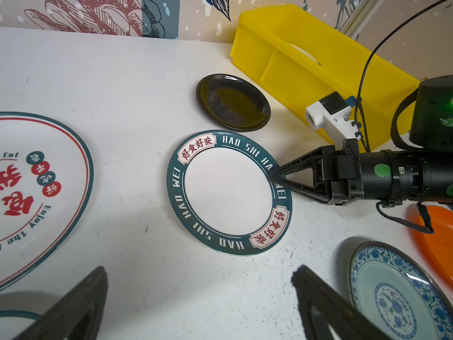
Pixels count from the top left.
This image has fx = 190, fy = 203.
If you stood in front of the camera facing into its lens, which hand would be on the side of the red-lettered plate at (11, 176): left or right? Answer in JSON.
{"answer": "right"}
If the arm reached for the image centre instead of the red-lettered plate at (11, 176), which way would it be off from the red-lettered plate at (11, 176), right or left? Answer in JSON.
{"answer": "right"}
